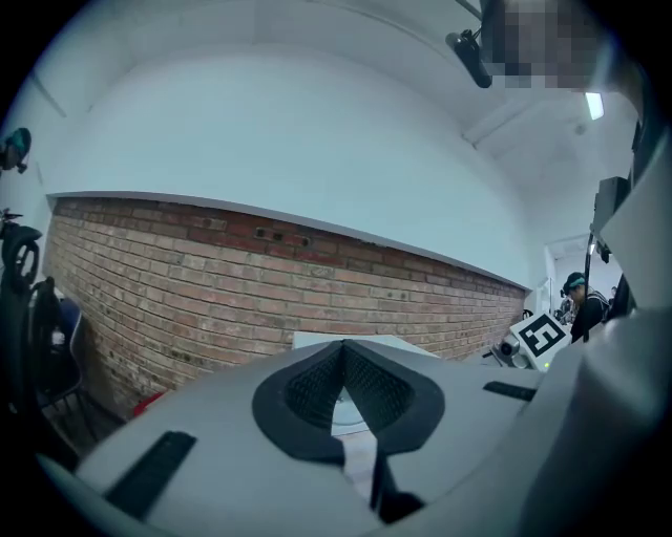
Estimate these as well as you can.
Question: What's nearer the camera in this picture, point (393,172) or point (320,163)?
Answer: Point (320,163).

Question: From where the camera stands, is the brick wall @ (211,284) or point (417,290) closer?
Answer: The brick wall @ (211,284).

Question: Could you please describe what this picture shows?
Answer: A fisheye view from a gripper with dark, textured fingers over a pale surface, facing a wall that is brick below and white above, with a person in dark clothing off to the right.

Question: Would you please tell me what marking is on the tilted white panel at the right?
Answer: It has a bold black-and-white square marker pattern on it.

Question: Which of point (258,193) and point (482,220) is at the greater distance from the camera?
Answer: Point (482,220).

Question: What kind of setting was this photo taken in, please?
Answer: An indoor room or workspace

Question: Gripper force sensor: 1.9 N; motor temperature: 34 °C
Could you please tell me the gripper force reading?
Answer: 1.9 N

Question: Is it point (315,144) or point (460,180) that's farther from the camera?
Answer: Point (460,180).

